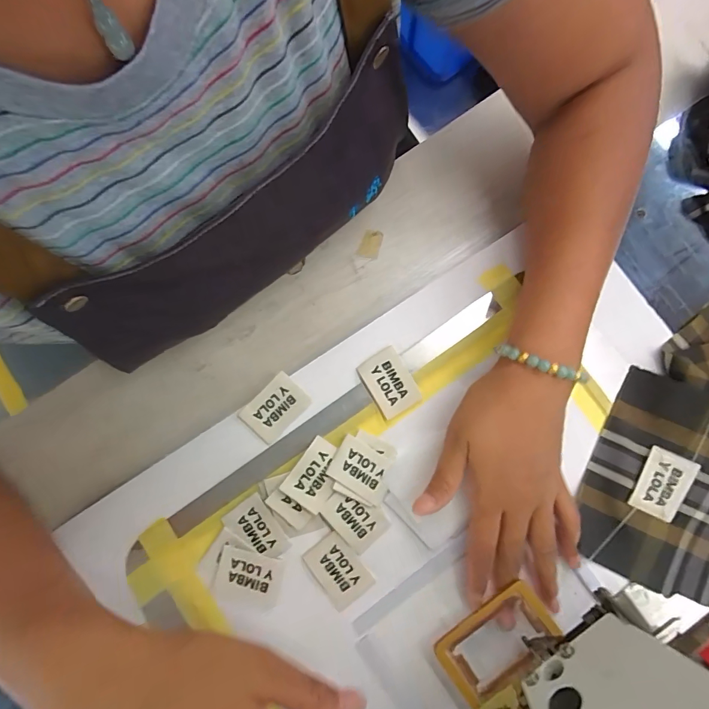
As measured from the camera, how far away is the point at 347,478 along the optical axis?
299 mm

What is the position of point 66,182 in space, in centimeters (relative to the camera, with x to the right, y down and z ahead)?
(-13.5, -8.0, 18.8)

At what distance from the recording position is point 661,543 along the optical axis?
306mm

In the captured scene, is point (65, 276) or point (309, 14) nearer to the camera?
point (309, 14)

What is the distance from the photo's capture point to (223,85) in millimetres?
196

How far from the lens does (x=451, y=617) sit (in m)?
0.301

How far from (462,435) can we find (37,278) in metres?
0.263

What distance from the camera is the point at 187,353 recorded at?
34.2 centimetres

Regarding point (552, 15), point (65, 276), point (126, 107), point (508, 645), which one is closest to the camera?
point (126, 107)

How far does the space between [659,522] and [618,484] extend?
42 millimetres

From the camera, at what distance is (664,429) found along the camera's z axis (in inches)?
12.02

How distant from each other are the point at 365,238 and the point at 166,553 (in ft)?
0.973

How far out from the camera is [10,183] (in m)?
0.176

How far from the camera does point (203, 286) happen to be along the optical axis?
0.848ft

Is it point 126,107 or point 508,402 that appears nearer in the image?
point 126,107

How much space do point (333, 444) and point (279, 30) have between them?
9.91 inches

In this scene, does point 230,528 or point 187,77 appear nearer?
point 187,77

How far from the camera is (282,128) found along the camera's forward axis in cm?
22.0

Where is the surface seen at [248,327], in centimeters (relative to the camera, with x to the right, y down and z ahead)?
(-9.1, -2.3, 34.4)

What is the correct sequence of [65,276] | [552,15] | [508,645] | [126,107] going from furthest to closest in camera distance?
[508,645] > [552,15] > [65,276] > [126,107]

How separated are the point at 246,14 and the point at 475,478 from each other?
0.290 meters

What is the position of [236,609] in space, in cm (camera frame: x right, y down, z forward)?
(-8.7, 18.8, 29.7)

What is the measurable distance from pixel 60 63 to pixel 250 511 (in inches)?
11.01
